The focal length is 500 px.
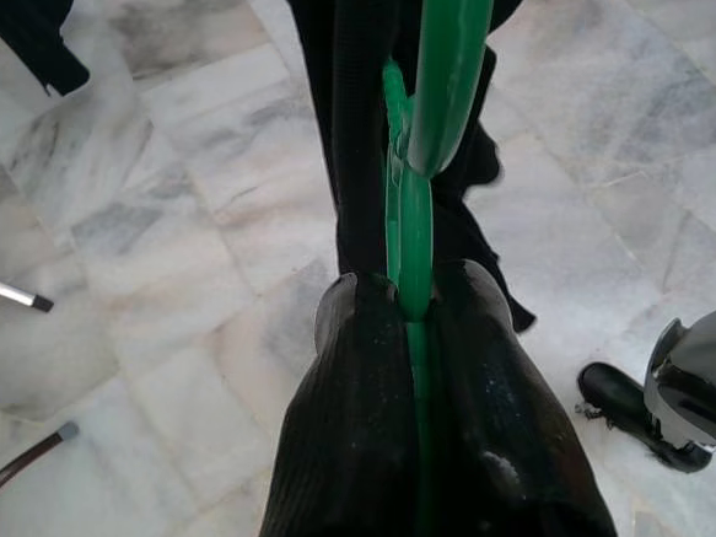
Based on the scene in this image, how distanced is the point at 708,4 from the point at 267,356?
3.551 ft

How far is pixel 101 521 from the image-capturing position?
800mm

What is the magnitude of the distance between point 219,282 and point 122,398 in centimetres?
25.0

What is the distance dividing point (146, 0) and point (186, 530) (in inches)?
43.34

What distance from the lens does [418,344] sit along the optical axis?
7.6 centimetres

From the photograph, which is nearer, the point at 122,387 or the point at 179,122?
the point at 122,387

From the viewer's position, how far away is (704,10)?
960 mm

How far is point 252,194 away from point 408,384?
2.960 feet

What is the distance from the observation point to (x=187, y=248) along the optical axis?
3.018ft

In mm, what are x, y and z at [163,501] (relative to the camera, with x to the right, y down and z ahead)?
(-300, 362, 790)

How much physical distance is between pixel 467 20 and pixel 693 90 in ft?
3.591

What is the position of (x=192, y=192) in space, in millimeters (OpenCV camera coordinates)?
(-311, -145, 955)

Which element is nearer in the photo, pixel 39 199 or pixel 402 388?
pixel 402 388

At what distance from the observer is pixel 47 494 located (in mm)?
833

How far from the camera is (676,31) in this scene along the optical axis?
955mm

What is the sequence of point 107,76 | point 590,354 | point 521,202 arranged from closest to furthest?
point 590,354 < point 521,202 < point 107,76

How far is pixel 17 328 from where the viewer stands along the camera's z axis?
931 millimetres

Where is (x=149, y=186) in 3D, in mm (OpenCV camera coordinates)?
(-400, -159, 977)

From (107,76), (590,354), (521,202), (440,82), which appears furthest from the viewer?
(107,76)

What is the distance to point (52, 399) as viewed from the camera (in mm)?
878

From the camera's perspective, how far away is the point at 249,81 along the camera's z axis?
3.322 ft

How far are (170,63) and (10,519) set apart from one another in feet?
2.922

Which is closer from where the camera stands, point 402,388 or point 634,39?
point 402,388
